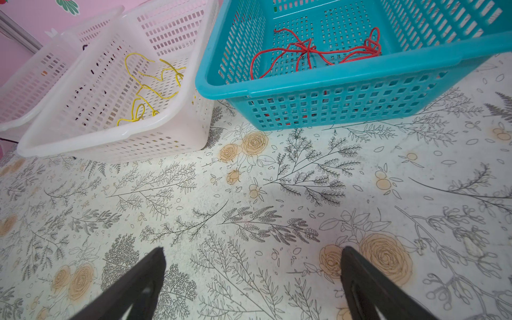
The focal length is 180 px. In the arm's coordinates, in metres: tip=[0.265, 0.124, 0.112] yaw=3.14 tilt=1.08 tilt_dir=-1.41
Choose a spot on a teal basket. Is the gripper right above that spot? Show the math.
Teal basket: pixel (440, 37)
Going straight down, the gripper lands at: (281, 269)
Error right in the image ~ 0.190 m
Error up in the image ~ 0.180 m
Image right, in the arm's axes = (cos(yaw), sin(yaw)) = (cos(3.14), sin(3.14)) = (-1.000, 0.002)
Image up, in the arm's axes = (-sin(yaw), cos(yaw)) = (-0.002, -1.000)
Move = error right * image right + error up * image up = 0.190 * (-1.000, 0.002) + 0.180 * (-0.002, -1.000) = (-0.190, -0.180) m
New position = tip + move = (0.265, 0.124) + (-0.190, -0.180) = (0.075, -0.056) m
Distance to move = sqrt((-0.190)**2 + (-0.180)**2) = 0.262 m
Lined up (within 0.02 m)? 0.262 >= 0.02, so no
